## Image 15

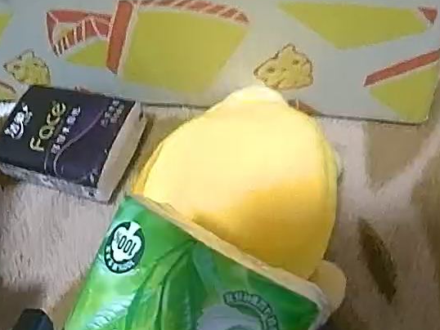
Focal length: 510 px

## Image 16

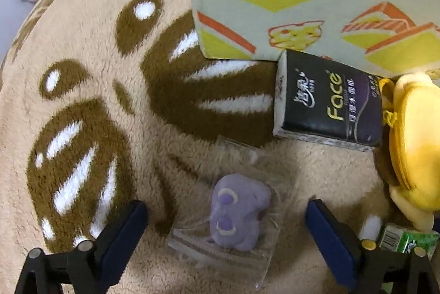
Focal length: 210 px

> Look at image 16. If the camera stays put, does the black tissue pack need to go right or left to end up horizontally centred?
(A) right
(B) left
(B) left
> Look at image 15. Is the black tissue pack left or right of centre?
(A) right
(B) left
(B) left
